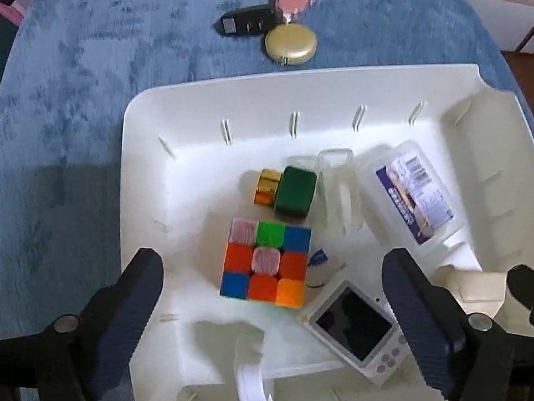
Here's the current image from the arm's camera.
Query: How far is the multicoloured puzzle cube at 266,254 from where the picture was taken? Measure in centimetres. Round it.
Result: I'd say 21 centimetres.
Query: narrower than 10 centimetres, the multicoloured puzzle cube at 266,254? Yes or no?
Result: Yes
